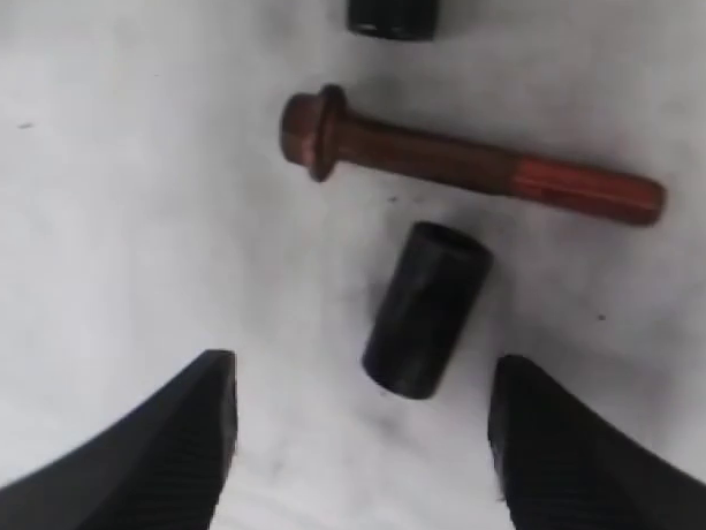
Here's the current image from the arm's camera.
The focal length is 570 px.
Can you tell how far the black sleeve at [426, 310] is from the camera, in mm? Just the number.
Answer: 111
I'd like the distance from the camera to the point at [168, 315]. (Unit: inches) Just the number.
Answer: 6.0
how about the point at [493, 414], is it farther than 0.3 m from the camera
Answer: Nope.
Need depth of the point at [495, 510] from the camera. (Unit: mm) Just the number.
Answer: 136
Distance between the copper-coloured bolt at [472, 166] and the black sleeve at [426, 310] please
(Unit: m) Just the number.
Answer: 0.029
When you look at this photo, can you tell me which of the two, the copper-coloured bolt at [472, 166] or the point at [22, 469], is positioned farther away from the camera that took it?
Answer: point at [22, 469]
